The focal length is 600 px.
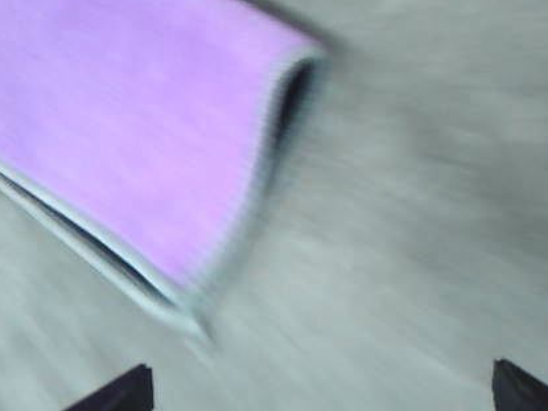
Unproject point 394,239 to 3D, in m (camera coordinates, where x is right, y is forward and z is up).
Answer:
(0.043, 0.210, -0.012)

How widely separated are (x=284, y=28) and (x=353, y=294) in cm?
10.1

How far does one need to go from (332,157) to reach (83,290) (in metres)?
0.128

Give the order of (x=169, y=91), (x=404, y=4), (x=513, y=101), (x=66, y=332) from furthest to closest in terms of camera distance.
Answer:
1. (x=66, y=332)
2. (x=169, y=91)
3. (x=404, y=4)
4. (x=513, y=101)

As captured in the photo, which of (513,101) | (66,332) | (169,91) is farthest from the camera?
(66,332)

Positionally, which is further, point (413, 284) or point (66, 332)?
point (66, 332)

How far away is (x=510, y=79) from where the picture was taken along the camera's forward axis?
7.82 inches

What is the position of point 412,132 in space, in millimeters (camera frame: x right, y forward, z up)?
(49, 212, 26)

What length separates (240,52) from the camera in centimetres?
23.1

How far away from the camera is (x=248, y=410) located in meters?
0.228

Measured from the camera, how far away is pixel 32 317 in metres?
0.283

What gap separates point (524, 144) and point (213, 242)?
0.385ft

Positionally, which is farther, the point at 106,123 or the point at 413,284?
the point at 106,123

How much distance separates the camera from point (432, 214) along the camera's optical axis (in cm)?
20.5

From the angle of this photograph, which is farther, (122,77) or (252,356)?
(122,77)

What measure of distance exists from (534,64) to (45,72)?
20.9cm

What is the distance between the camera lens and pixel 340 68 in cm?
22.8

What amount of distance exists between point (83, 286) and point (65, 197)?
0.130 ft

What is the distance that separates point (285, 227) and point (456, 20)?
0.097 m

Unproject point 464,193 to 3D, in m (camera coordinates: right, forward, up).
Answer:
(0.065, 0.201, 0.004)

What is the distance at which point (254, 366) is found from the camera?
0.229m

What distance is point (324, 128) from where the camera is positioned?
228 millimetres

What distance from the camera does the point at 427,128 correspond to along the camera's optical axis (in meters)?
0.209
